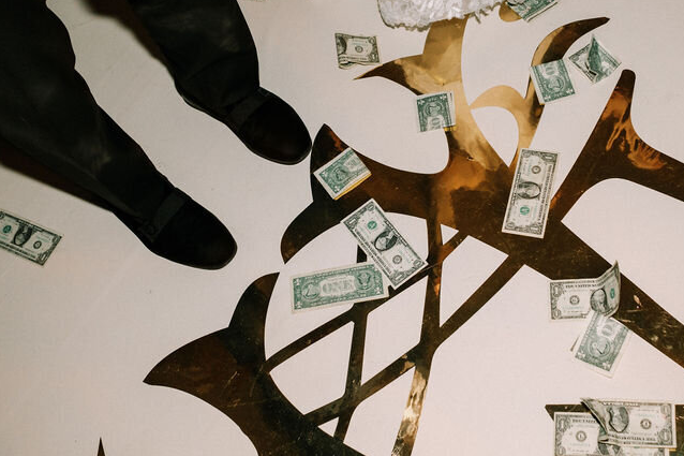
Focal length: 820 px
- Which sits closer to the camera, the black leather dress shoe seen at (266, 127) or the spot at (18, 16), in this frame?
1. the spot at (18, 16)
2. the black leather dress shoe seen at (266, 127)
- 1
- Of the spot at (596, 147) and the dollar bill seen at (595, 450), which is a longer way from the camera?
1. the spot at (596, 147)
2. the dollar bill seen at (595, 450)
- 1
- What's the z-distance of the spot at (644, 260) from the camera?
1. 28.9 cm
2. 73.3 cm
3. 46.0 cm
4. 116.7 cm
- 4
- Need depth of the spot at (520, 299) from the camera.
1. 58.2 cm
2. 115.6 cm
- 2
